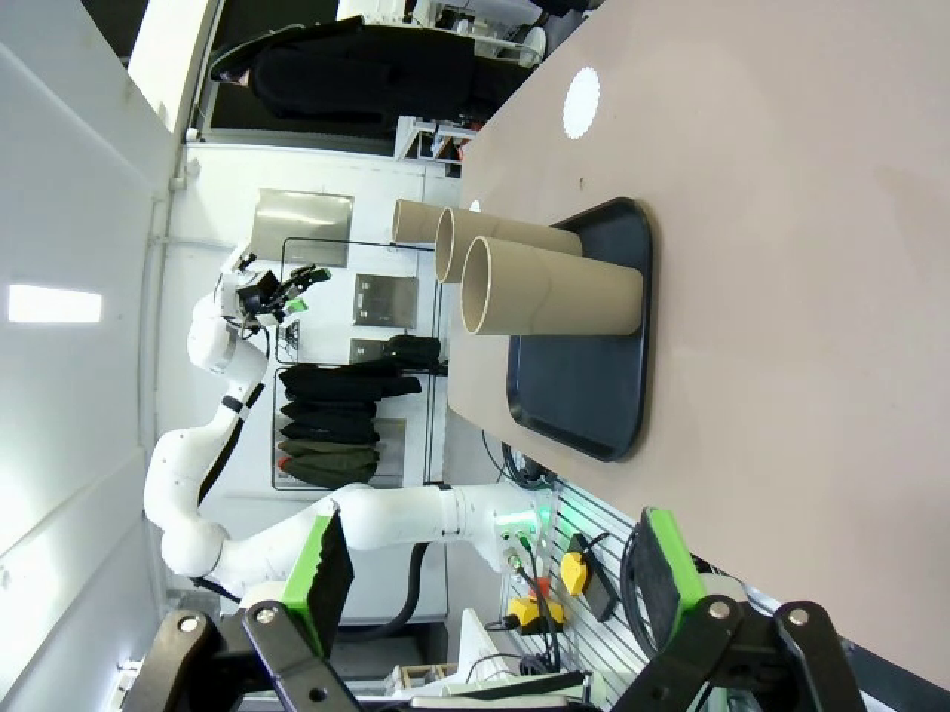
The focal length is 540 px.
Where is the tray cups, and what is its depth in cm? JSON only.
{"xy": [551, 291], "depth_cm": 44.3}
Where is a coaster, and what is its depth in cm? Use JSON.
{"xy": [584, 100], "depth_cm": 59.9}
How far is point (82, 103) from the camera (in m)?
2.082
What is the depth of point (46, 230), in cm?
205.2
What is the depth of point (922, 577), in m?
0.200
